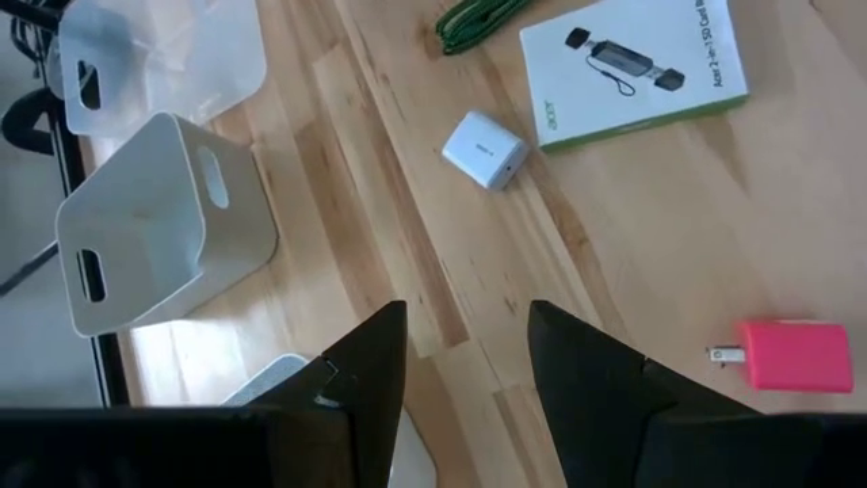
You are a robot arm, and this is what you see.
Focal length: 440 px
Any idea how wide the white plug cube at pixel (487,147) is?
about 2 inches
Distance of the pink block at pixel (795,355) relative to the white plug cube at pixel (487,147)?
about 8 inches
I need to know which of the pink block at pixel (795,355) and the white plug cube at pixel (487,147) is farther from the camera.
the white plug cube
